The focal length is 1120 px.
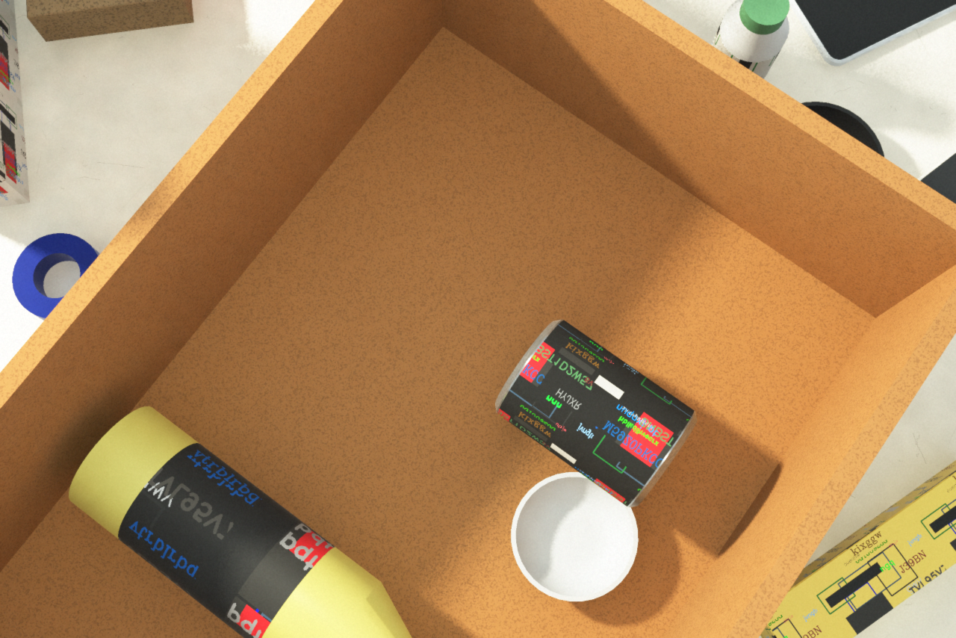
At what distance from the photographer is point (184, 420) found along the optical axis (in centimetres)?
75.9

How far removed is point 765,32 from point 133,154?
1.471 ft

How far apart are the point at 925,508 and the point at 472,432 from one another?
0.295 m

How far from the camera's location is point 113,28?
0.822 metres

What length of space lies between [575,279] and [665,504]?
0.542 feet

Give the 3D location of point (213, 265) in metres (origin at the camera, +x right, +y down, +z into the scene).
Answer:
(-0.172, -0.035, 0.727)

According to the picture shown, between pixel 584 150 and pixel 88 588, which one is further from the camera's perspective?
pixel 584 150

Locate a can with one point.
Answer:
(595, 412)

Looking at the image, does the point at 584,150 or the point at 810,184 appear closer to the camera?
the point at 810,184

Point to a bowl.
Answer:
(573, 538)

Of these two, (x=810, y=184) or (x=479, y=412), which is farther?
(x=479, y=412)

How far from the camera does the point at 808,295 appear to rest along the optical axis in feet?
2.565

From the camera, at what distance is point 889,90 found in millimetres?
821

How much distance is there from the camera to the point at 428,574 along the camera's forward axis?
73.7cm

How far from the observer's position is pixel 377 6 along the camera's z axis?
27.48 inches

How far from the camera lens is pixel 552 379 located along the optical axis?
0.685 metres

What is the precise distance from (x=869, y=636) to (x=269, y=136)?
499 millimetres

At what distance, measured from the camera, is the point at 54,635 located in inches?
28.60

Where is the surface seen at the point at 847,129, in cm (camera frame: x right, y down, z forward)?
(26.3, -13.5, 79.9)
